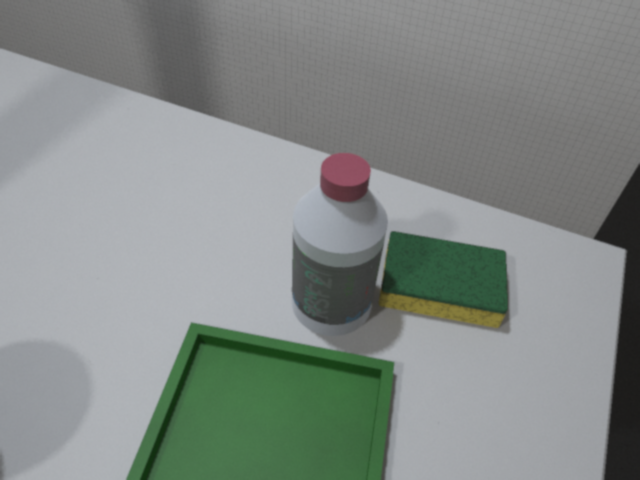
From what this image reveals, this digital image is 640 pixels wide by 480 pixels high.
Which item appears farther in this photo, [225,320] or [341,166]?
[225,320]

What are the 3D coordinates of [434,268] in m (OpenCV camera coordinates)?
(0.088, 0.022, 0.434)

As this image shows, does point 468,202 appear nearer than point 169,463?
No

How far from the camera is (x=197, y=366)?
0.394 meters

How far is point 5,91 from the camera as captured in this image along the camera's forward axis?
60.0 cm

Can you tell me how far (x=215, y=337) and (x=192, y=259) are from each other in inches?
3.43

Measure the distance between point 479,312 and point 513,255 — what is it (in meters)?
0.087

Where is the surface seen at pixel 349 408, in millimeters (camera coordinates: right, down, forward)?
(20, 112, 379)

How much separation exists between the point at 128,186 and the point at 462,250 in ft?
0.980

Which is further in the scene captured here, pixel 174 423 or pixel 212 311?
pixel 212 311

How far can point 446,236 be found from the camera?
492mm

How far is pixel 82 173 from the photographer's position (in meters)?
0.522

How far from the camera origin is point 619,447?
4.050 feet

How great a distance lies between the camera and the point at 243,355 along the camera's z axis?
1.318 ft

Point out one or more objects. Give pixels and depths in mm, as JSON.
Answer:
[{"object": "bottle", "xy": [337, 248], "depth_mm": 348}]

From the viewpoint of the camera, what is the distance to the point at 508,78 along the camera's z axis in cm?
59.7

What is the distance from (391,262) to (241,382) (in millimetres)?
143

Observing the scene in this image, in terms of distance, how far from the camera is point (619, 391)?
1.325 meters
